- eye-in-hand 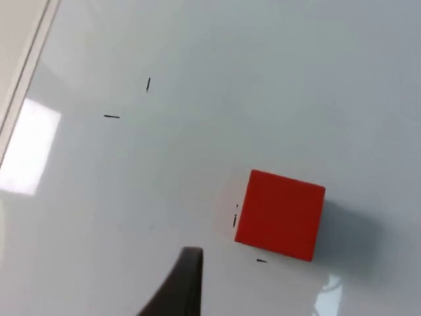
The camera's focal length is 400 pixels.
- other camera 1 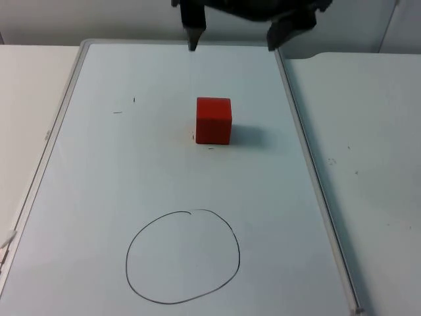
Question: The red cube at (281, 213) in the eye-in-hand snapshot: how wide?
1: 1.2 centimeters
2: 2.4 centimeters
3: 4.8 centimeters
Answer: 3

